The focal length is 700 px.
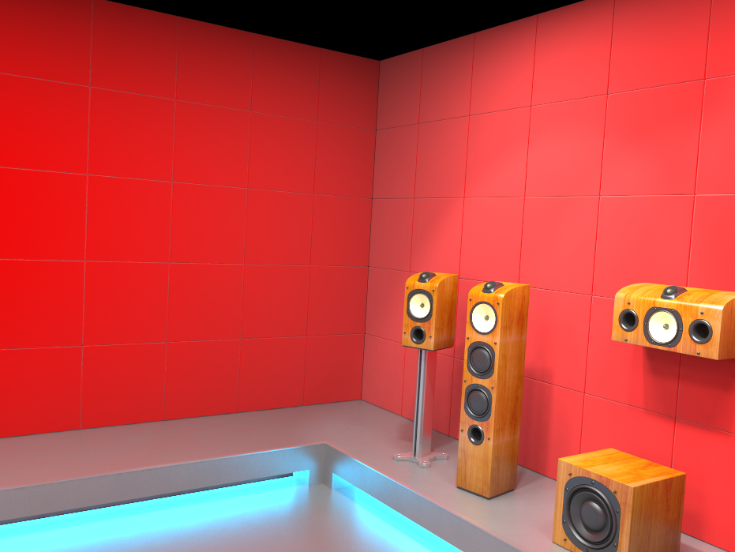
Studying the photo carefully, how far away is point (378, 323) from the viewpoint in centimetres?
507

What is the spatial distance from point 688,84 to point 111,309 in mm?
3301

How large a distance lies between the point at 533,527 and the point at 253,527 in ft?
4.51

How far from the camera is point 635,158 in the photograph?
334cm

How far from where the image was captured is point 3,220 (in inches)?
150

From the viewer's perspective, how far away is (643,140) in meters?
3.31

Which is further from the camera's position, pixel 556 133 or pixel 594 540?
pixel 556 133

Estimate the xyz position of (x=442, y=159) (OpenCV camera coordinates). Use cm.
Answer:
(48, -75, 450)

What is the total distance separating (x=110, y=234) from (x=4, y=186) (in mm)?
618

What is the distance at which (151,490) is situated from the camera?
141 inches

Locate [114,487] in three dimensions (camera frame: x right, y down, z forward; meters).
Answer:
(-1.26, 1.05, 3.46)

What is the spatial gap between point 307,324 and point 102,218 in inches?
61.6

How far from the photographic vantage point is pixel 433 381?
12.9 feet

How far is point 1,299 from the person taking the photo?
383cm

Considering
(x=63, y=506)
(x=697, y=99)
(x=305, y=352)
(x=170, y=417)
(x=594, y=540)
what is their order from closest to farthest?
(x=594, y=540), (x=697, y=99), (x=63, y=506), (x=170, y=417), (x=305, y=352)

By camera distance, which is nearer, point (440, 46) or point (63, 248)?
point (63, 248)

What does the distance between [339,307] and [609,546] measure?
2741mm

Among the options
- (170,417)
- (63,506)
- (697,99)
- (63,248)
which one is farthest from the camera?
(170,417)

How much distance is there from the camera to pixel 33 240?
3891 millimetres

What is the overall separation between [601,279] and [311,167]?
2.19 metres

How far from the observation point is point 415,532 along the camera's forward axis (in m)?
3.56

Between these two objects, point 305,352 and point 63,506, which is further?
point 305,352

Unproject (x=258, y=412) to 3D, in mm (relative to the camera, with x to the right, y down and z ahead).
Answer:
(-737, 923, 4722)
